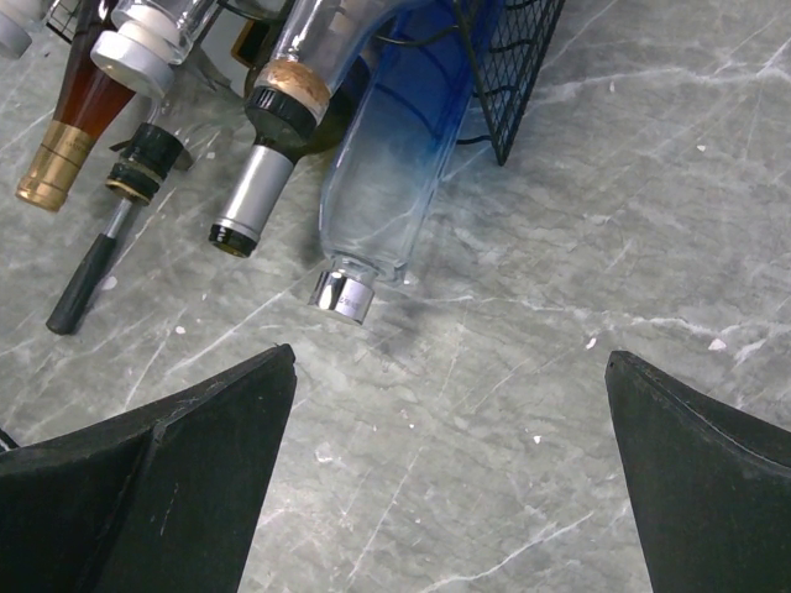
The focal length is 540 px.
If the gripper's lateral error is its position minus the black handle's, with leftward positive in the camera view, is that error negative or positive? Negative.
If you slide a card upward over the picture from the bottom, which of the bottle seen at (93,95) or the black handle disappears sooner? The black handle.
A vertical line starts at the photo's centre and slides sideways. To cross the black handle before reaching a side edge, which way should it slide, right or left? Left.
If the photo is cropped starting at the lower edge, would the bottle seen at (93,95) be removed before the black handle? No.
